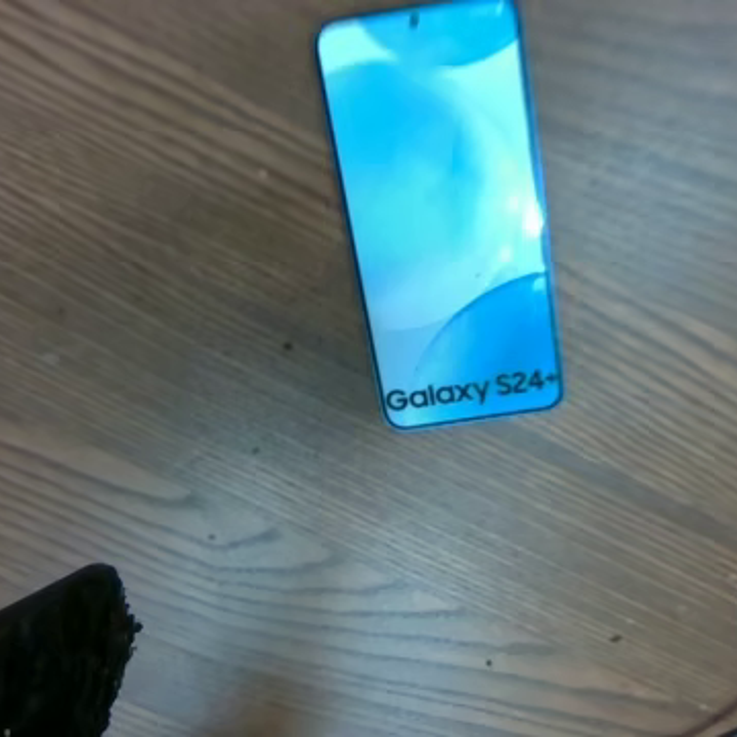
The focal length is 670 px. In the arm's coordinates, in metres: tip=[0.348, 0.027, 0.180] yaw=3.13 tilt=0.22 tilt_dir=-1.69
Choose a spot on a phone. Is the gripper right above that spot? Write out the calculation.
Phone: pixel (422, 64)
Going straight down, the gripper lands at: (442, 348)
Gap right in the picture ≈ -0.008 m
Gap up in the picture ≈ 0.105 m
Picture right, in the arm's axes = (cos(yaw), sin(yaw)) = (cos(3.13), sin(3.13)) = (-1.000, 0.012)
Picture up, in the arm's axes = (-sin(yaw), cos(yaw)) = (-0.012, -1.000)
Move = gap right × picture right + gap up × picture up = -0.008 × (-1.000, 0.012) + 0.105 × (-0.012, -1.000) = (0.007, -0.105) m
Goal = tip + move = (0.348, 0.027) + (0.007, -0.105) = (0.355, -0.078) m
Length of the move = √(0.007² + (-0.105)²) = 0.105 m
Lined up (within 0.02 m)? 0.105 ≥ 0.02, so no
